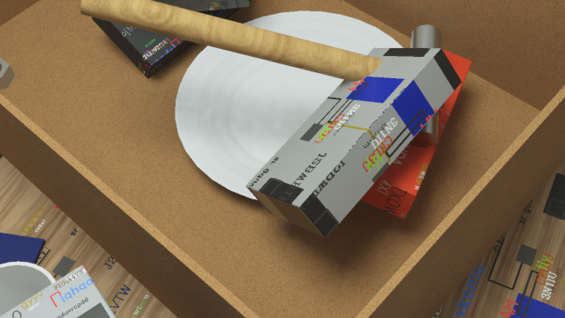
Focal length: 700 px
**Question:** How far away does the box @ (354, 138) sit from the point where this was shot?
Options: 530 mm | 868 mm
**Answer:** 530 mm

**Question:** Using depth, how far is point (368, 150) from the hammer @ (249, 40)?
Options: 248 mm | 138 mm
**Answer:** 138 mm

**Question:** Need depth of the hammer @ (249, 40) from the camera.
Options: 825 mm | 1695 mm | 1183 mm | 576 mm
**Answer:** 576 mm

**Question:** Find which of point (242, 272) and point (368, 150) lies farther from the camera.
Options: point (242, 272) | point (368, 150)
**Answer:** point (242, 272)

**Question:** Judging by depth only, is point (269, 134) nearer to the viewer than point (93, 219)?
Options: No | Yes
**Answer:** No

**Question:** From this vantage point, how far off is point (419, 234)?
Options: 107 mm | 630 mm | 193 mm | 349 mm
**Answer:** 630 mm

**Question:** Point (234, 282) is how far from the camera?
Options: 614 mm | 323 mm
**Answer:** 614 mm

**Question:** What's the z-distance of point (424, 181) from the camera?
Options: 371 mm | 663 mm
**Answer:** 663 mm

